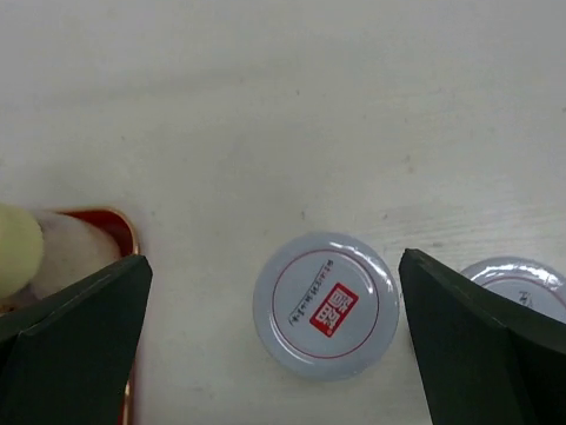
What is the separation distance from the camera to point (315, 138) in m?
0.315

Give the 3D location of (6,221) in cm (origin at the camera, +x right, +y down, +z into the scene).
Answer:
(-13.0, 0.4, 21.7)

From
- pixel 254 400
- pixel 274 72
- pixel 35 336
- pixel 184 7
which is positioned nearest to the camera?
pixel 35 336

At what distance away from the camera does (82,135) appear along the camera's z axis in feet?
1.134

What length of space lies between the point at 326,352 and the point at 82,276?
0.159m

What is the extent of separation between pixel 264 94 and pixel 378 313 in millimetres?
197

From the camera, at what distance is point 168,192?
12.67 inches

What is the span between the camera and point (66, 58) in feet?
1.206

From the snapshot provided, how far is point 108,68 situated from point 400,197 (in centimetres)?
24.3

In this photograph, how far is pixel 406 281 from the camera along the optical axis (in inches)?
5.60

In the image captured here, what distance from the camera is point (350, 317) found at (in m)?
0.188

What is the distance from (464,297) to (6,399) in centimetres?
8.9

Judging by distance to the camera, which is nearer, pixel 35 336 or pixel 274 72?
pixel 35 336

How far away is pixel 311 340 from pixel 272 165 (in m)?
0.153

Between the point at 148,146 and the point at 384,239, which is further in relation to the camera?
the point at 148,146

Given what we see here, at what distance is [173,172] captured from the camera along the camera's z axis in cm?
32.5

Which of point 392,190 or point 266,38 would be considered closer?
point 392,190

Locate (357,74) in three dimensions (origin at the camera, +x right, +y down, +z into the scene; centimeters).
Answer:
(5.2, -9.7, 32.3)

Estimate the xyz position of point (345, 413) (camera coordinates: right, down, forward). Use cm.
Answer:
(3.6, 11.6, 26.7)

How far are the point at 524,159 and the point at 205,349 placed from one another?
0.765 feet

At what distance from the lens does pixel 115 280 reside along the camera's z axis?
122mm

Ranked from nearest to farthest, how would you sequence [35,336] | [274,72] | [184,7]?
[35,336]
[274,72]
[184,7]

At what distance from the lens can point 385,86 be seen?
0.317m
